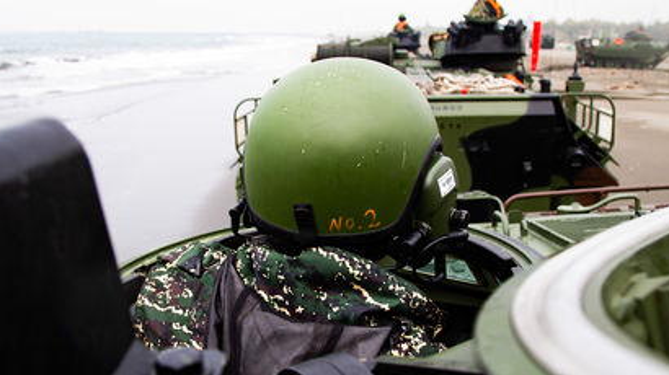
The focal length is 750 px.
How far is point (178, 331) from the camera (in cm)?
91.8
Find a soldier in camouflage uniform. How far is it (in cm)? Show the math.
Location: (314, 232)
Edges: (229, 356), (418, 92)
Apparent size = √((418 - 229)² + (356 - 92)²) = 325 px
True size ≈ 40.5 cm
Distance from the camera = focal length · true size / apparent size = 750 · 40.5 / 325 = 93.5 cm
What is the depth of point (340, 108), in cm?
93.9
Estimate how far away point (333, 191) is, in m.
0.926
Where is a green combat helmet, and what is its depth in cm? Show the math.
Location: (348, 162)
Edges: (255, 113), (459, 217)
Apparent size = √((459 - 255)² + (217 - 113)²) = 229 px
True size ≈ 29.0 cm
Distance from the camera = focal length · true size / apparent size = 750 · 29.0 / 229 = 95.0 cm
